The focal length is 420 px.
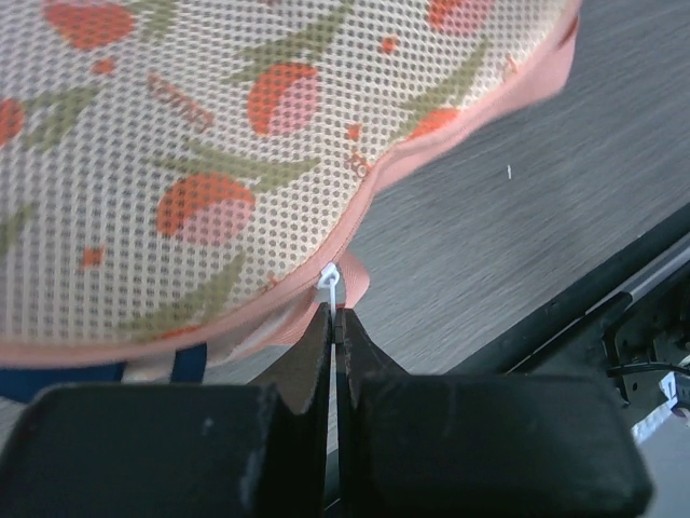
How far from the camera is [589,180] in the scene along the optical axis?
30.1cm

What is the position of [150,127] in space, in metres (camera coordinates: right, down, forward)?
(-0.061, -0.041, 0.131)

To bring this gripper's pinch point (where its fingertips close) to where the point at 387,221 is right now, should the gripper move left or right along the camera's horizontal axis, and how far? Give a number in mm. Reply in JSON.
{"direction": "right", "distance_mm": 26}

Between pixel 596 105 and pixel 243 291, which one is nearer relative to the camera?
pixel 243 291

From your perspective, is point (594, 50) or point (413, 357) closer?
point (413, 357)

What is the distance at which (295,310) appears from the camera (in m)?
0.151

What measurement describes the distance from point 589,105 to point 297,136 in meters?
0.252

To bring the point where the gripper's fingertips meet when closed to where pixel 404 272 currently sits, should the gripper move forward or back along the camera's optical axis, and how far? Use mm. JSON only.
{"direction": "forward", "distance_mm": 92}

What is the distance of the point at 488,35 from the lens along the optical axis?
0.505 feet

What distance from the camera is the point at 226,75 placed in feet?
0.458

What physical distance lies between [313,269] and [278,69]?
0.224 ft

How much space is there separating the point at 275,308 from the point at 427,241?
0.436ft

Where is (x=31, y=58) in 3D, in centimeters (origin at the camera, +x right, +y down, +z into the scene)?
(-9.7, -6.2, 12.9)

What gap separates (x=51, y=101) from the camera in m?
0.127

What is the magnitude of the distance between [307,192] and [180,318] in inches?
2.17

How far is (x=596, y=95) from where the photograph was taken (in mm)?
297

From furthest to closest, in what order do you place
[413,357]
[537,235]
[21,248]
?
1. [537,235]
2. [413,357]
3. [21,248]

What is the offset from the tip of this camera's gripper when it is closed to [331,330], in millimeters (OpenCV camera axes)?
(-1, 3, -21)

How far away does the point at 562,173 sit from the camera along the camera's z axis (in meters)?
0.289

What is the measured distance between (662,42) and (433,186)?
0.789ft

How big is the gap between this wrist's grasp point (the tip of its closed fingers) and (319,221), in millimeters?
34

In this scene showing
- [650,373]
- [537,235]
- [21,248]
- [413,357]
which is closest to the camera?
[21,248]

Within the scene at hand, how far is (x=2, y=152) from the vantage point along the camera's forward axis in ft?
0.398

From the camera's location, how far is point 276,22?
14.4 centimetres

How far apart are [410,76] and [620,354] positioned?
11.44 inches

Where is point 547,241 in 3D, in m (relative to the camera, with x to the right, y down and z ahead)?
(0.138, -0.014, 0.288)
